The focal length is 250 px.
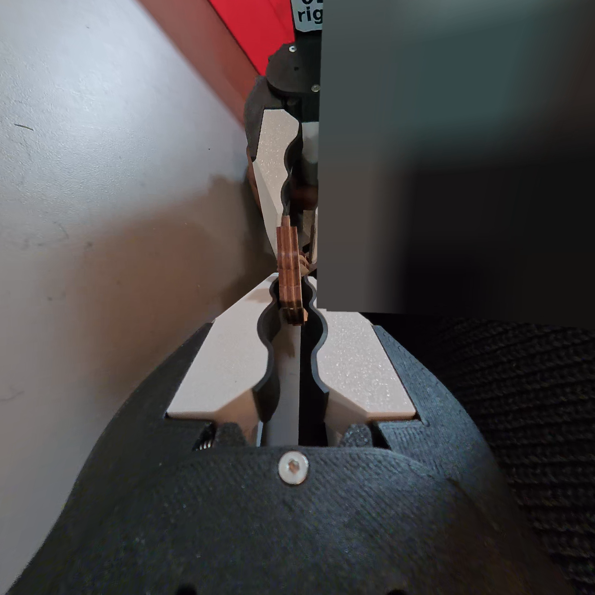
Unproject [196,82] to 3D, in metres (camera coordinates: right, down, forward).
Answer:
(-0.080, -0.170, 0.197)

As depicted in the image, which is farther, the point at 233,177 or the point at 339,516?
the point at 233,177

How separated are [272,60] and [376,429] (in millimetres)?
227

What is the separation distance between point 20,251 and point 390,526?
0.128 metres

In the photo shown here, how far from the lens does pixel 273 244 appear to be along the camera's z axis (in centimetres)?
14.5

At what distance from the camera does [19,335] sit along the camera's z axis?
0.077 m

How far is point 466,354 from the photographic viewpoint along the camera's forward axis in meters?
0.182

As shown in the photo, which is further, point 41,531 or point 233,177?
point 233,177

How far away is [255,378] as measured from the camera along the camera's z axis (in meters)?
0.072

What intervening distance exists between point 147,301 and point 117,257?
0.022 meters

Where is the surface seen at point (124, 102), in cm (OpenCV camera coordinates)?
(-9.5, -10.6, 13.6)

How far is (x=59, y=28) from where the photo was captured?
0.120 meters

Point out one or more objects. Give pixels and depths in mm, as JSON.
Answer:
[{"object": "grey table", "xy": [96, 161], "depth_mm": 114}]

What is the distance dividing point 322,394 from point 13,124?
14.8 centimetres

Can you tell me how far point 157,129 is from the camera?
0.149 metres

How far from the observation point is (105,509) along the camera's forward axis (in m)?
0.047

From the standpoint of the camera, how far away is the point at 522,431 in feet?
0.483
